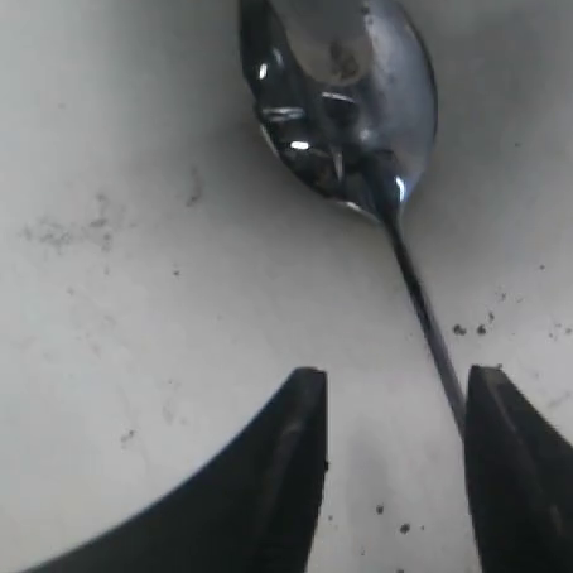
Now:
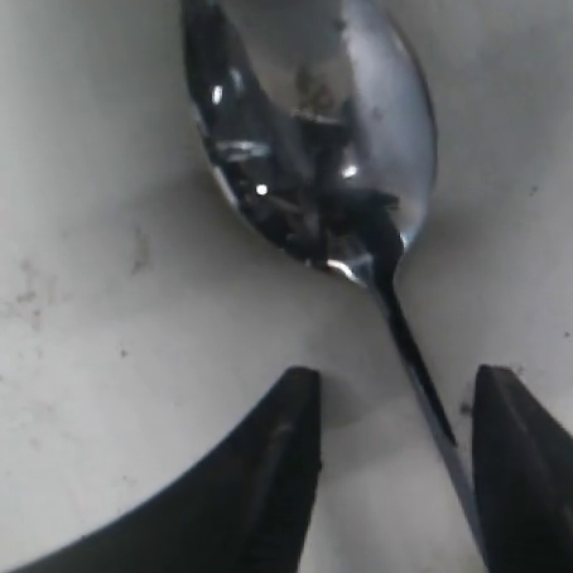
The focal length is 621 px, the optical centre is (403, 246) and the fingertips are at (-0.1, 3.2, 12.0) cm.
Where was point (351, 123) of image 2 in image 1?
[371, 86]
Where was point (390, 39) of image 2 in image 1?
[401, 23]
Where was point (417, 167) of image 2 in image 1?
[421, 126]
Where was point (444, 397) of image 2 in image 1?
[440, 320]
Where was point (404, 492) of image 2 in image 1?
[404, 405]
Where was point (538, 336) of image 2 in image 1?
[517, 266]
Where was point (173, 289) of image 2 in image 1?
[219, 222]
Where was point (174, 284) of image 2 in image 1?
[220, 217]
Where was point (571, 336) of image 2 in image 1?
[544, 268]
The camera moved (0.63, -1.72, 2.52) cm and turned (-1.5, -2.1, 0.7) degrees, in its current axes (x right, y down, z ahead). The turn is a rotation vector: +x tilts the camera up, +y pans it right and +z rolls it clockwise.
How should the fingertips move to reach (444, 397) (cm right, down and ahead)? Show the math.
Match in image 1: (440, 320)
Lens distortion: small
Corrected for the turn = (440, 320) rotated by (1.5, 2.1, -0.7) degrees = (464, 303)
Parallax in y = 303 - 397 = -94 px
Pixels from centre = 303 - 246 = 57 px
Depth = (focal length · move down - pixels from centre · move ahead) / parallax = (621 · (-1.72) - 57 · 2.52) / (-94) = (-1068.12 - 143.64) / (-94) = -1211.76 / (-94) = 12.9 cm
Right of the camera = (x - centre x) · depth / focal length = (444 - 403) · 12.9 / 621 = 0.9 cm
Down from the camera = (y - centre y) · depth / focal length = (397 - 246) · 12.9 / 621 = 3.1 cm
Offset = (right, down, depth) - fingertips = (0.9, 3.1, 12.9) - (-0.1, 3.2, 12.0) = (1.0, -0.1, 0.9) cm
Would closing now pinch that exact spot? maybe
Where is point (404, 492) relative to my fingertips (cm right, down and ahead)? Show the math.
Match in image 1: (404, 405)
Lens distortion: small
Corrected for the turn = (404, 405) rotated by (1.5, 2.1, -0.7) degrees = (429, 388)
Parallax in y = 388 - 492 = -104 px
Pixels from centre = 388 - 246 = 142 px
Depth = (focal length · move down - pixels from centre · move ahead) / parallax = (621 · (-1.72) - 142 · 2.52) / (-104) = (-1068.12 - 357.84) / (-104) = -1425.96 / (-104) = 13.7 cm
Right of the camera = (x - centre x) · depth / focal length = (404 - 403) · 13.7 / 621 = 0.0 cm
Down from the camera = (y - centre y) · depth / focal length = (492 - 246) · 13.7 / 621 = 5.4 cm
Offset = (right, down, depth) - fingertips = (0.0, 5.4, 13.7) - (-0.1, 3.2, 12.0) = (0.1, 2.2, 1.7) cm
Would closing now pinch that exact spot? no
